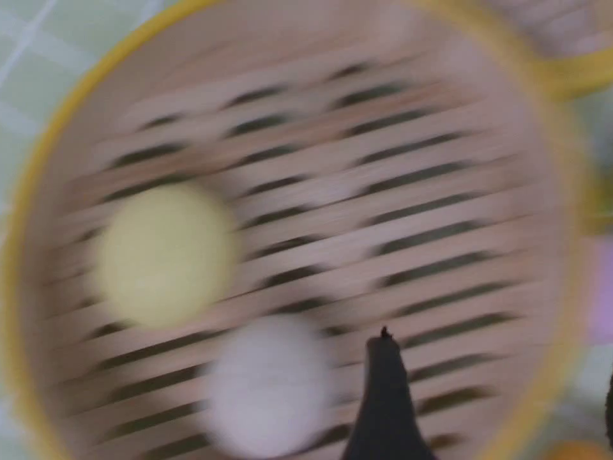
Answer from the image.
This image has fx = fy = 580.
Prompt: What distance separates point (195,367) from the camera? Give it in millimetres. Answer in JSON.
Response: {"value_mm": 225}

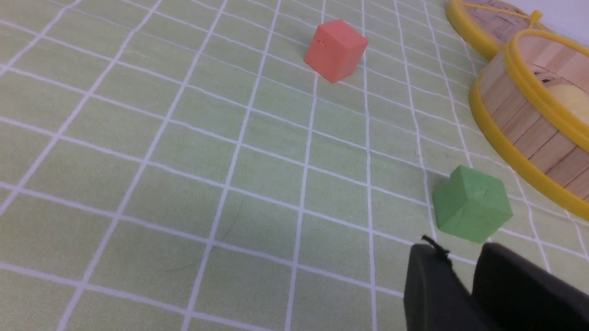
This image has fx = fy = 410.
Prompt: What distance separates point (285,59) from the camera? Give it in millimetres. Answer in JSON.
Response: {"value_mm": 364}

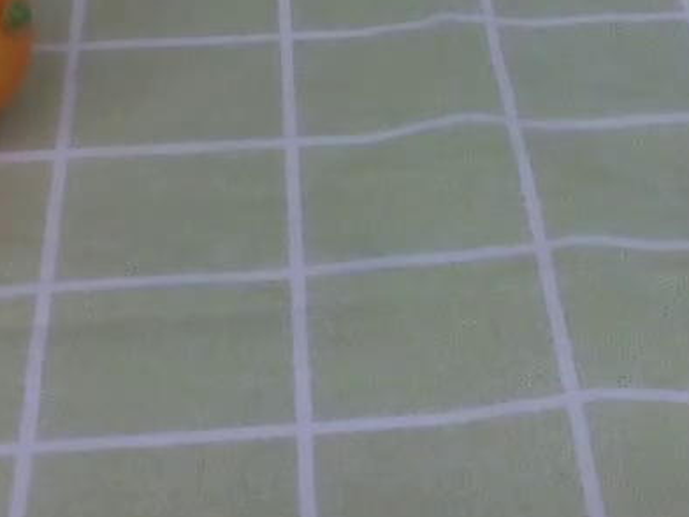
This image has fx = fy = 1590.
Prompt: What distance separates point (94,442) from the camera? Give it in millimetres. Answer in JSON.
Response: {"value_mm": 280}

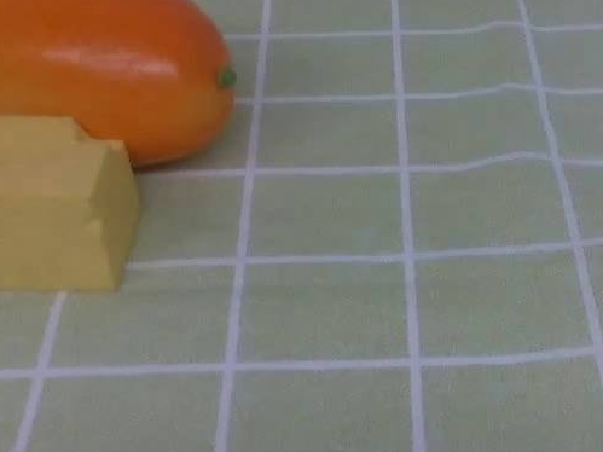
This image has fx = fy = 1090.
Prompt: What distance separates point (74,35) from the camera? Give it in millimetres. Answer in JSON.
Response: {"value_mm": 314}

